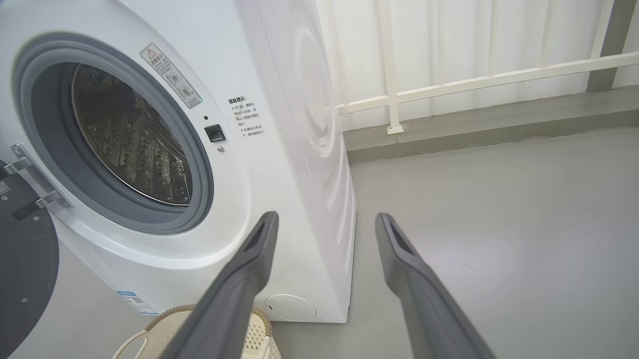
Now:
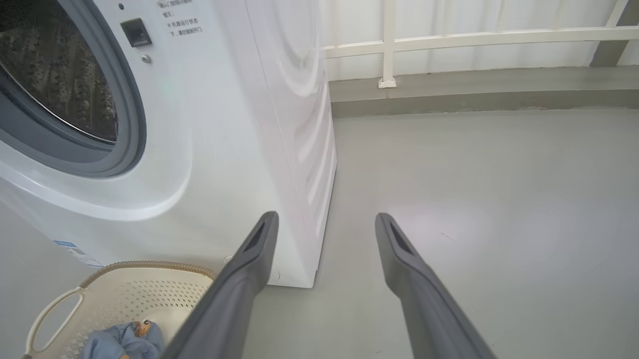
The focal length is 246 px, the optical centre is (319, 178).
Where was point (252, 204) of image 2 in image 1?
[293, 247]
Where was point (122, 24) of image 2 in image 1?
[205, 128]
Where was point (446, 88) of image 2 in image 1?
[450, 128]
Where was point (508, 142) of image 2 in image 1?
[516, 173]
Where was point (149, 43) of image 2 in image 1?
[223, 139]
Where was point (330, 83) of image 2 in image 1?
[344, 134]
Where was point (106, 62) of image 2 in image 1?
[191, 151]
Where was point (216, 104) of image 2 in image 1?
[270, 176]
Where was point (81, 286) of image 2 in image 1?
[146, 329]
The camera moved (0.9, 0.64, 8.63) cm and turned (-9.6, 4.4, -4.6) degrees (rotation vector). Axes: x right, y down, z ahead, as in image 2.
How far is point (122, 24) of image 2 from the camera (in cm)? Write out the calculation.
Same point in image 1: (205, 128)
Lens distortion: too large to triangulate
Depth by eye ≈ 20.7 cm
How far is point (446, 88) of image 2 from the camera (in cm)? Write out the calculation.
Same point in image 1: (450, 128)
Lens distortion: small
Without the rotation = (450, 128) rotated by (9.6, -4.4, 4.6) degrees = (437, 96)
Disparity in x = 437 - 446 = -9 px, too small to triangulate
Depth by eye ≈ 91.3 cm
